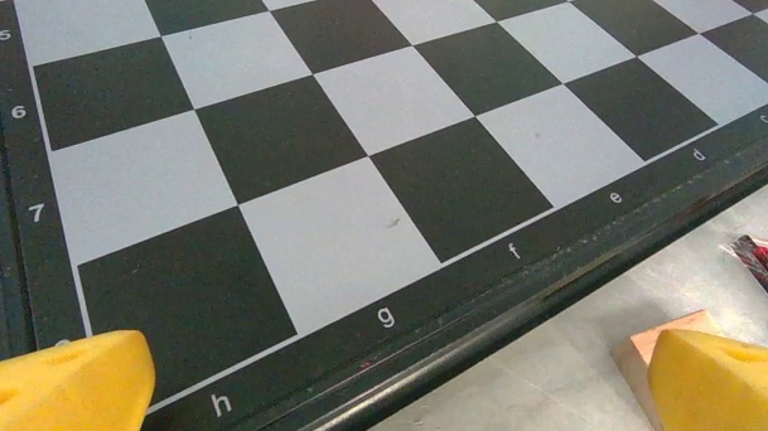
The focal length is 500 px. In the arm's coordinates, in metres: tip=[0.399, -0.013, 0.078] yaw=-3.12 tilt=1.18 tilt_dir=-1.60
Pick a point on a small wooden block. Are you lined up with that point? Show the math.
Small wooden block: at (632, 354)
Going straight down, the gripper lands at: (385, 409)
Error right in the image ≈ 0.076 m
Error up in the image ≈ 0.021 m
Image right, in the arm's axes = (cos(yaw), sin(yaw)) = (cos(-3.12), sin(-3.12)) = (-1.000, -0.022)
Image up, in the arm's axes = (-sin(yaw), cos(yaw)) = (0.022, -1.000)
Move = error right × image right + error up × image up = 0.076 × (-1.000, -0.022) + 0.021 × (0.022, -1.000) = (-0.076, -0.023) m
New position = tip + move = (0.399, -0.013) + (-0.076, -0.023) = (0.323, -0.036) m
Distance to move = √((-0.076)² + (-0.023)²) = 0.079 m
Lined up (within 0.02 m)? 0.079 ≥ 0.02, so no
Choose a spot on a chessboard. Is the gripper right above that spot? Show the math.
Chessboard: at (323, 165)
Going straight down, the gripper lands at: (385, 409)
Error right in the image ≈ -0.021 m
Error up in the image ≈ 0.069 m
Image right, in the arm's axes = (cos(yaw), sin(yaw)) = (cos(-3.12), sin(-3.12)) = (-1.000, -0.022)
Image up, in the arm's axes = (-sin(yaw), cos(yaw)) = (0.022, -1.000)
Move = error right × image right + error up × image up = -0.021 × (-1.000, -0.022) + 0.069 × (0.022, -1.000) = (0.023, -0.069) m
New position = tip + move = (0.399, -0.013) + (0.023, -0.069) = (0.422, -0.082) m
Distance to move = √(0.023² + (-0.069)²) = 0.073 m
Lined up (within 0.02 m)? 0.073 ≥ 0.02, so no
